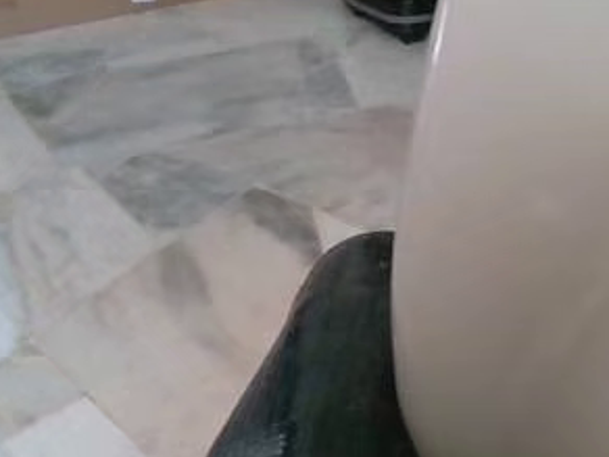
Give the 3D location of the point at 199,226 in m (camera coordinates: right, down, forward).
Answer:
(-0.144, -0.002, 1.220)

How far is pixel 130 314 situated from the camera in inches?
43.12

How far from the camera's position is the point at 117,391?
1002mm

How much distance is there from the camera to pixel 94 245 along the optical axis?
1.21m

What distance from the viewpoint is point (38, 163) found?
4.497 feet

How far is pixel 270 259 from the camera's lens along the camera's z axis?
3.782 ft

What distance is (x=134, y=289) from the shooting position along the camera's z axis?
1.13m

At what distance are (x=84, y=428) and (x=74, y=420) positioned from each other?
0.02 meters

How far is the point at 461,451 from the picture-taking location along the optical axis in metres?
0.06

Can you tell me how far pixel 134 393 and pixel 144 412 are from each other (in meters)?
0.03

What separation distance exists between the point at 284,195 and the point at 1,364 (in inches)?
17.57

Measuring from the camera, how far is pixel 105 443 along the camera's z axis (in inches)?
37.32

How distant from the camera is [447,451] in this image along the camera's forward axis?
6.2 centimetres

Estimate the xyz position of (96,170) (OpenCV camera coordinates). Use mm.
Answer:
(-312, -88, 1345)

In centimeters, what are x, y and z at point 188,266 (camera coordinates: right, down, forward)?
(-15.1, 5.1, 115.9)
